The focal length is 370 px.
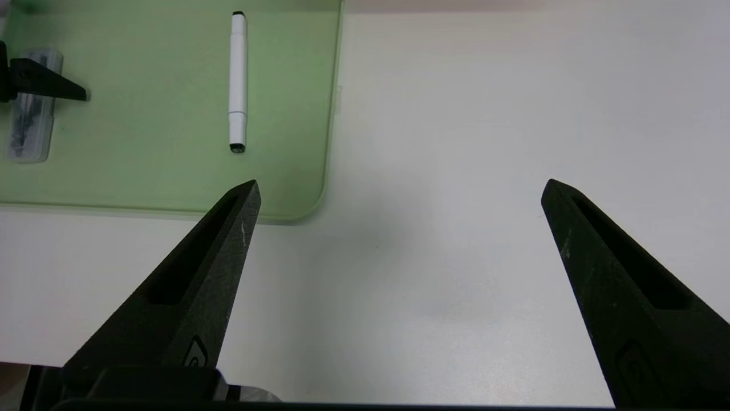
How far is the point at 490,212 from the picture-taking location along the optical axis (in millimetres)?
328

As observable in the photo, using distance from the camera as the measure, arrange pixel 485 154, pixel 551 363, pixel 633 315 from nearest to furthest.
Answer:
pixel 633 315, pixel 551 363, pixel 485 154

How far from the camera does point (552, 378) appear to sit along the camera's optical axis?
29.4 cm

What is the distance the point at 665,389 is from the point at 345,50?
37.5 cm

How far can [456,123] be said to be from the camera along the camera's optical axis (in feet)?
1.147

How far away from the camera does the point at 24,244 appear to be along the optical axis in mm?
361

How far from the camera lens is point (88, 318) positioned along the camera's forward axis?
0.339 metres

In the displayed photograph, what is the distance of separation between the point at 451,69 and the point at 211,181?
259mm

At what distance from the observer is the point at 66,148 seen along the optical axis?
38.0cm

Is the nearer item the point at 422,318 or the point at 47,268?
the point at 422,318

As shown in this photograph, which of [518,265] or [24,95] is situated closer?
[518,265]

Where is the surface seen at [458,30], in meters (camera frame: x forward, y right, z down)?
(0.372, 0.092, -0.179)

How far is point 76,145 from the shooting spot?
37.9 centimetres

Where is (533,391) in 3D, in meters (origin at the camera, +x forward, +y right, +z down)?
(0.293, 0.132, 0.146)

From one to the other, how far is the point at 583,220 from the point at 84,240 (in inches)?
16.65

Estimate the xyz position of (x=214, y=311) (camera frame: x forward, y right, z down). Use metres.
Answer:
(0.089, -0.037, 0.025)

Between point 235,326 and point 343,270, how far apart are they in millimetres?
107

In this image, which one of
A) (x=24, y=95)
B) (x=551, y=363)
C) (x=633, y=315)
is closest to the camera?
(x=633, y=315)

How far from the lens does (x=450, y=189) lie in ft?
1.101

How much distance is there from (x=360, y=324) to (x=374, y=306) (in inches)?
0.74

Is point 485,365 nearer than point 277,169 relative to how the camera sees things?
Yes

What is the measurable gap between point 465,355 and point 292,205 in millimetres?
199

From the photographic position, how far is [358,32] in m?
0.381
